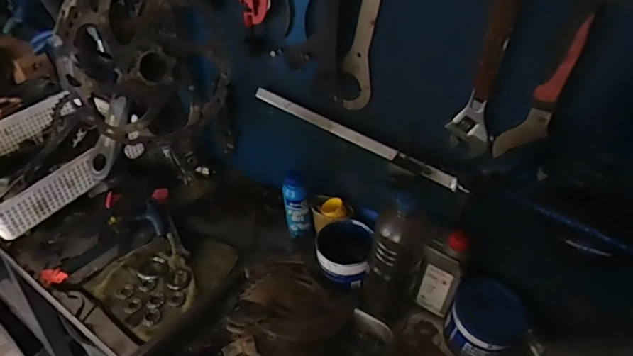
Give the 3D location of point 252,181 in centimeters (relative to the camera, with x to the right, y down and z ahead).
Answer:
(-13.7, 0.8, 98.3)

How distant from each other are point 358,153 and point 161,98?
312 mm

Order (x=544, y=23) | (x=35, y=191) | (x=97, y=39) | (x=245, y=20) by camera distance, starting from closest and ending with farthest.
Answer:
(x=544, y=23) < (x=97, y=39) < (x=245, y=20) < (x=35, y=191)

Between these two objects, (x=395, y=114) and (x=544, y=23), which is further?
(x=395, y=114)

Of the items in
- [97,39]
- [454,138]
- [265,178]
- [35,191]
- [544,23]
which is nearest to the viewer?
[544,23]

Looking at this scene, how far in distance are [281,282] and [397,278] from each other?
0.198m

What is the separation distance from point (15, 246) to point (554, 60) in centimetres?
93.4

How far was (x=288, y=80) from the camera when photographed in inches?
30.67

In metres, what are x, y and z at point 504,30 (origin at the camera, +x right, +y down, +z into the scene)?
(0.213, -0.167, 0.518)

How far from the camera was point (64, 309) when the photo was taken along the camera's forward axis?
76.3 centimetres

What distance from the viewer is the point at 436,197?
69.0 cm

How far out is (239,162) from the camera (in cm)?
98.0

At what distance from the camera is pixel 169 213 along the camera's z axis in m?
0.900

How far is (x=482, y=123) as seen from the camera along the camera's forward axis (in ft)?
1.946

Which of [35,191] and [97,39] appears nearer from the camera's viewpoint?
[97,39]

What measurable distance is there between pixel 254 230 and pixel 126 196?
27.0 cm

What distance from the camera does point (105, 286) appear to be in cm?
79.9

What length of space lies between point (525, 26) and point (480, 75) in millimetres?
80

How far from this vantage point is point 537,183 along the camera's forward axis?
56.2 cm

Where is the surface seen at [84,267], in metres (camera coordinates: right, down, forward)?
(-0.420, 0.162, 0.826)

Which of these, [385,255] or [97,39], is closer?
[97,39]

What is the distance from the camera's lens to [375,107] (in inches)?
27.49

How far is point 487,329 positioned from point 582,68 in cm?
39.6
